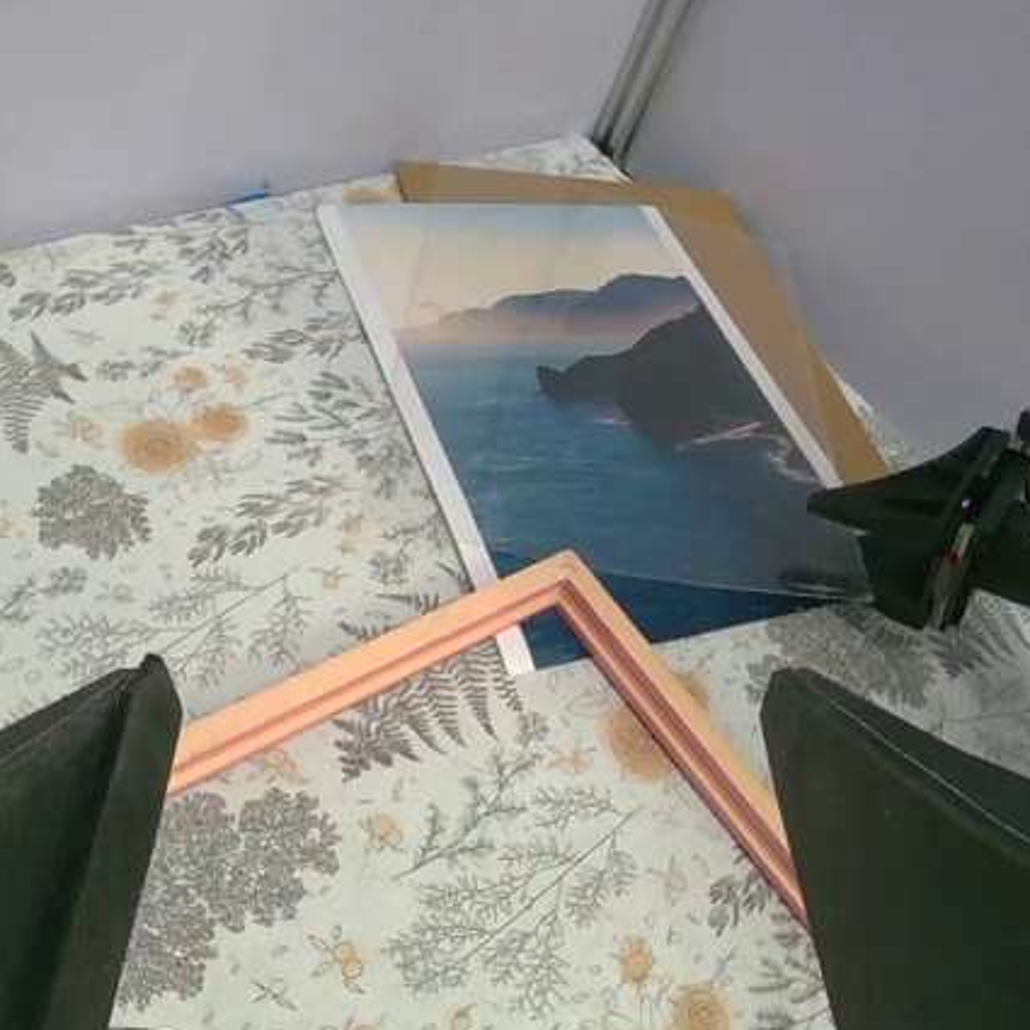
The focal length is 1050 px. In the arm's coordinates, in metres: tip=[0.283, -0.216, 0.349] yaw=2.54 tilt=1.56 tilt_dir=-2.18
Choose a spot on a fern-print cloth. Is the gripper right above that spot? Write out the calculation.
Fern-print cloth: at (466, 931)
Going straight down, the gripper lands: below the picture
Offset right in the picture ≈ 0.091 m
Offset up in the picture ≈ 0.087 m
Picture right, in the arm's axes = (cos(yaw), sin(yaw)) = (cos(2.54), sin(2.54)) = (-0.824, 0.566)
Picture up, in the arm's axes = (-sin(yaw), cos(yaw)) = (-0.566, -0.824)
Move = offset right × picture right + offset up × picture up = 0.091 × (-0.824, 0.566) + 0.087 × (-0.566, -0.824) = (-0.124, -0.020) m
Target = tip + move = (0.283, -0.216) + (-0.124, -0.020) = (0.159, -0.236) m
Distance to move = √((-0.124)² + (-0.020)²) = 0.126 m
Lined up (within 0.02 m)? 0.126 ≥ 0.02, so no
